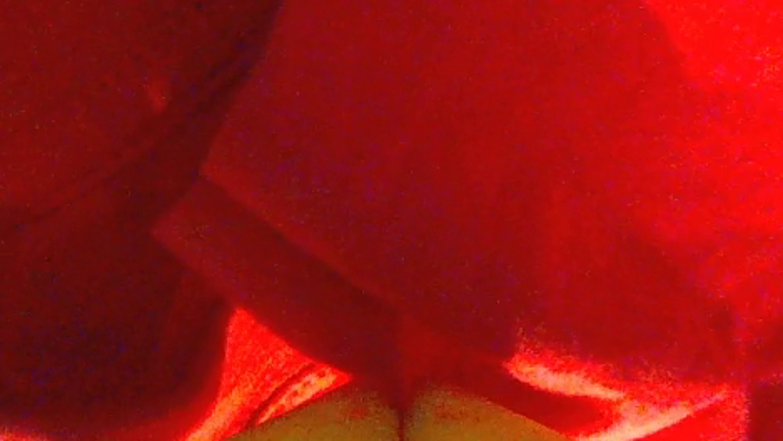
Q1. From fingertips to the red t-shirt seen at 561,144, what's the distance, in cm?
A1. 4.8 centimetres

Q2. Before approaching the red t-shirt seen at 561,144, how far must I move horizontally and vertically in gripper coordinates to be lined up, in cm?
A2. right: 2.5 centimetres, up: 3.0 centimetres

